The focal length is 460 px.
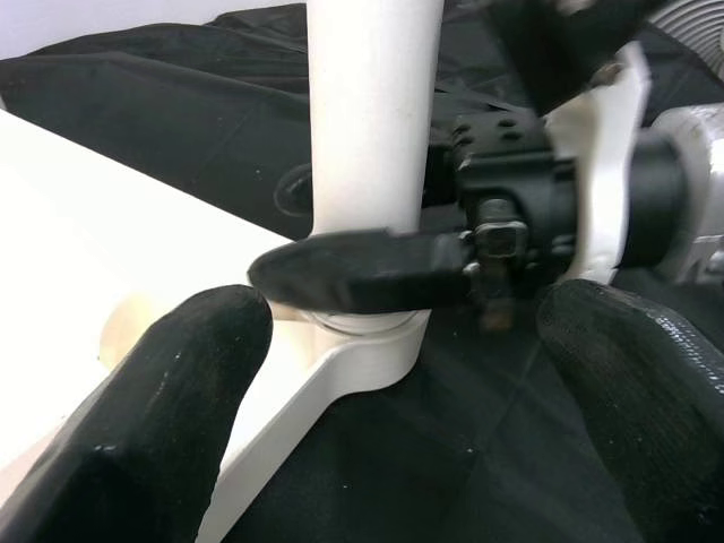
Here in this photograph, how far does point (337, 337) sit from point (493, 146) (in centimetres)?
9.0

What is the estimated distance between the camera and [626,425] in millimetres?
71

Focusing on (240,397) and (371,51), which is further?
(371,51)

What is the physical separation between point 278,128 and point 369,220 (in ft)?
0.830

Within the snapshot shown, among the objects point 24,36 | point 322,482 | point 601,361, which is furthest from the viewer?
point 24,36

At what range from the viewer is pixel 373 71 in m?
0.127

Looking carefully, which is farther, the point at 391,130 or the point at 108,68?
the point at 108,68

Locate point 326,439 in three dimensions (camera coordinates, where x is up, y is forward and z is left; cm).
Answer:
(-7.1, 19.3, 1.7)

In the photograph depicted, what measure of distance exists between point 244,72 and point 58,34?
185mm

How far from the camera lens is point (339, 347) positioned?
18.1 centimetres

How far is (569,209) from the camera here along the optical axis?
13.2 centimetres

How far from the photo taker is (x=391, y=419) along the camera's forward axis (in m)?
0.198

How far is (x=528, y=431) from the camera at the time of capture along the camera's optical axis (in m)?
0.197

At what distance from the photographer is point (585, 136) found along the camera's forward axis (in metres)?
0.128

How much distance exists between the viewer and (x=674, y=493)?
0.062 metres

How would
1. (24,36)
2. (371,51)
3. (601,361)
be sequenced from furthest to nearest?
(24,36)
(371,51)
(601,361)

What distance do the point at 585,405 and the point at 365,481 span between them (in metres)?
0.117

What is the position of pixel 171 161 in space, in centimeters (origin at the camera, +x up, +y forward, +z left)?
(8.0, 34.0, 14.5)

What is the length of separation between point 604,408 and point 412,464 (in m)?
0.121

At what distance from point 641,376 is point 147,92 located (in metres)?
0.458

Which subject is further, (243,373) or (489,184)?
(489,184)

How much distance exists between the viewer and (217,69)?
46.1cm

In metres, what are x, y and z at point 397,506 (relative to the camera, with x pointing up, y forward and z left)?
(-0.089, 0.173, -0.012)
